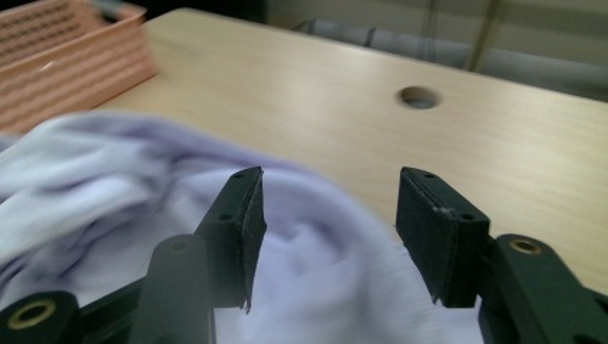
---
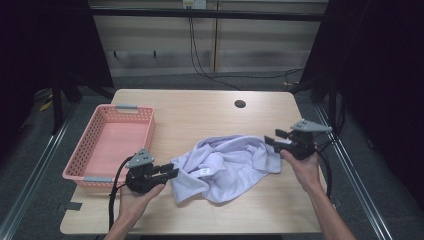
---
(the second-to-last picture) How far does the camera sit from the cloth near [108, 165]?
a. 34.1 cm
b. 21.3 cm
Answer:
b
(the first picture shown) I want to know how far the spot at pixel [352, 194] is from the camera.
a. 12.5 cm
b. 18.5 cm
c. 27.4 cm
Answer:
c
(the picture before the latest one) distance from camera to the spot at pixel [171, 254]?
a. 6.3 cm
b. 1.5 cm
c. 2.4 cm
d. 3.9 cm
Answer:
a
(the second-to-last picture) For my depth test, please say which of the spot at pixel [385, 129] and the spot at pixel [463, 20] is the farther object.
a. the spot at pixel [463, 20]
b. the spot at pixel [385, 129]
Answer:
a
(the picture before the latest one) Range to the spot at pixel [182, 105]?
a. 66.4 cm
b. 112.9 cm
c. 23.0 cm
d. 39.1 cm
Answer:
d
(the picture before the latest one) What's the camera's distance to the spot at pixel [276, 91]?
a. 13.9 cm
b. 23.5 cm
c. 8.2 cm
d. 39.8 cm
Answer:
d
